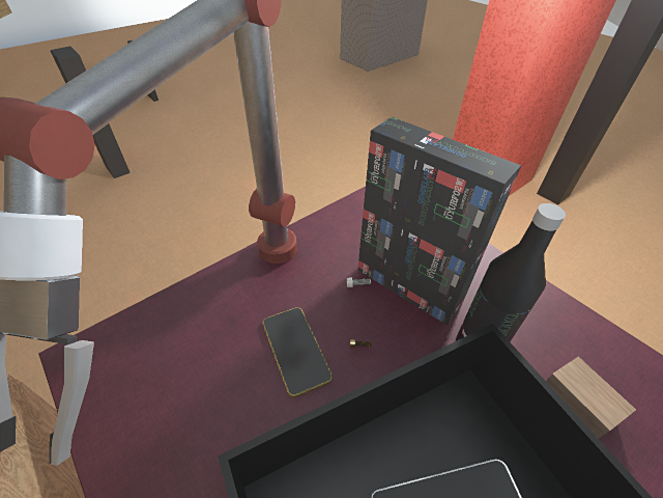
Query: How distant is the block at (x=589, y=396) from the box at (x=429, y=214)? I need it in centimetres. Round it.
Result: 35 cm
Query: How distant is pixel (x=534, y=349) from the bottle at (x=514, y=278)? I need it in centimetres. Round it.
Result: 24 cm
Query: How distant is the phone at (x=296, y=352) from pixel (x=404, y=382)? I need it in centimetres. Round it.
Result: 20 cm
